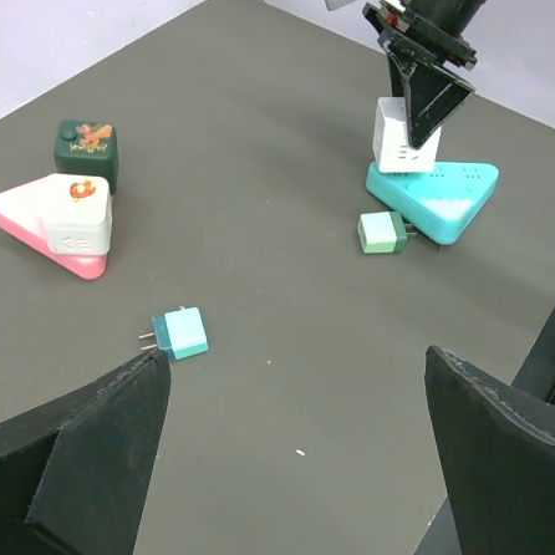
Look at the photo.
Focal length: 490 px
Q1. which direction does the teal power strip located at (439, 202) have to move sideways to be centered in the pic?
[1] right
[2] left
A1. 2

Q2. Imagine someone sliding the teal power strip over to the white cube located at (77, 205). Right or left, in the image?
[1] left
[2] right
A2. 1

Q3. Which way along the image's horizontal axis does the dark green cube plug need to go to meet the teal power strip? Select left or right.
[1] left
[2] right
A3. 2

